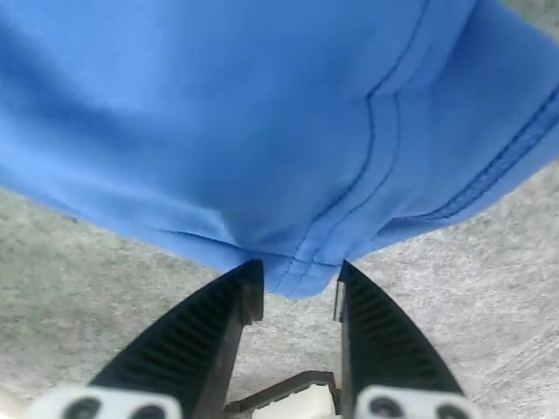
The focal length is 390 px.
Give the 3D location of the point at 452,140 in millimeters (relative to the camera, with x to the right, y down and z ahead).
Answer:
(45, -19, 109)

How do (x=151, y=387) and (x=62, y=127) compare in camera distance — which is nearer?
(x=151, y=387)

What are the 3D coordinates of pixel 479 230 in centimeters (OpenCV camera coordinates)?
(6.9, 0.7, 14.2)

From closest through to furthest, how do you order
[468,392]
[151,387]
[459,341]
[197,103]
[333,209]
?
[151,387], [197,103], [333,209], [459,341], [468,392]

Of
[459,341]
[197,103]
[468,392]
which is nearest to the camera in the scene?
[197,103]

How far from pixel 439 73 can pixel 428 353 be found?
6.7 centimetres

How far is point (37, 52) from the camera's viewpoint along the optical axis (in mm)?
90

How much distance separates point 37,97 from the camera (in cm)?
9.8

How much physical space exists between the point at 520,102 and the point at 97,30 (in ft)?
0.337

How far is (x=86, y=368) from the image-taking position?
7.43 inches

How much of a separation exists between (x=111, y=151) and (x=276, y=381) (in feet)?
0.520

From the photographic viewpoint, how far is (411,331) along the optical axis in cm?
9.7

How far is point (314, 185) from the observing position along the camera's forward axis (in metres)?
0.118

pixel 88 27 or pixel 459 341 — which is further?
pixel 459 341

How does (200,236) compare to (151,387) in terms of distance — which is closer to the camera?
(151,387)

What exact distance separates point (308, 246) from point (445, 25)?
0.077 metres

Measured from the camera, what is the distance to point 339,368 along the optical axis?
0.209 m

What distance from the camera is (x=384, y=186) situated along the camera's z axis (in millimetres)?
117

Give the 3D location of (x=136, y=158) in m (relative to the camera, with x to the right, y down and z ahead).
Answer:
(-0.042, -0.014, 0.109)

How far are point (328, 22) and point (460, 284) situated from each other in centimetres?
12.2

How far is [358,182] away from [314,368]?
0.424 feet

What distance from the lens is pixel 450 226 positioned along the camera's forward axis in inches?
5.53

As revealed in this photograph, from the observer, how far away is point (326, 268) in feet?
0.472
